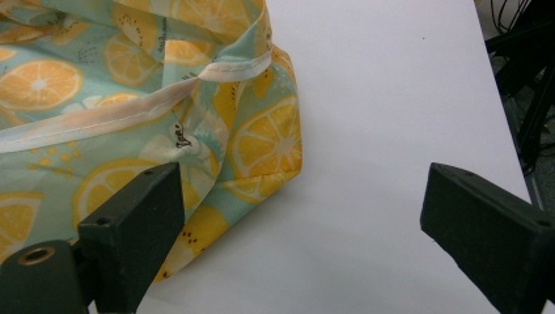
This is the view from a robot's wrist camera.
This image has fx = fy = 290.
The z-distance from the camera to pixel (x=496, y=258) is 2.7 inches.
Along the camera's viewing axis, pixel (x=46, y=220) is 3.6 inches out.
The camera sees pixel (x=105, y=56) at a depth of 7.7 inches.
